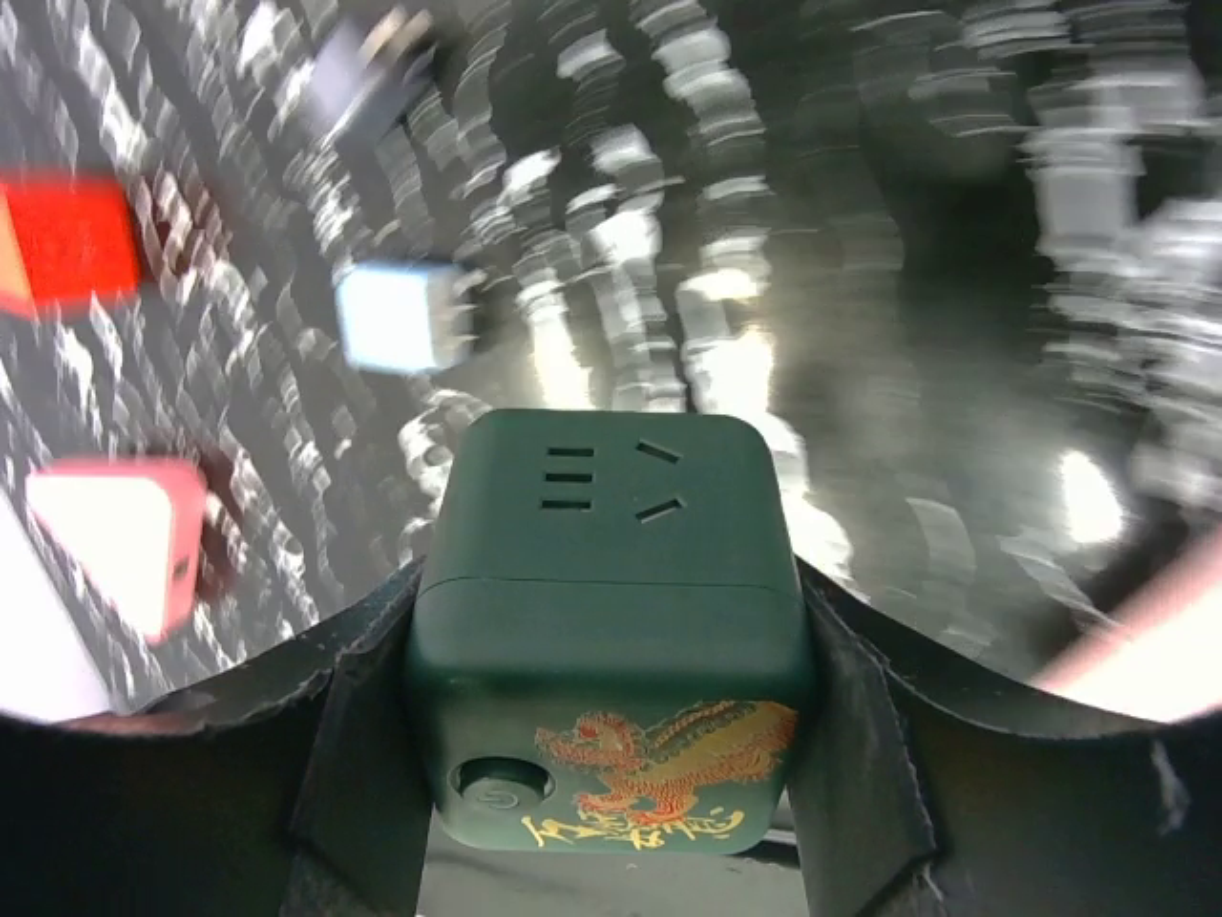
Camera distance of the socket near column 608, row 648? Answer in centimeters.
Approx. 9.6 cm.
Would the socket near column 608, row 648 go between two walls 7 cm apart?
Yes.
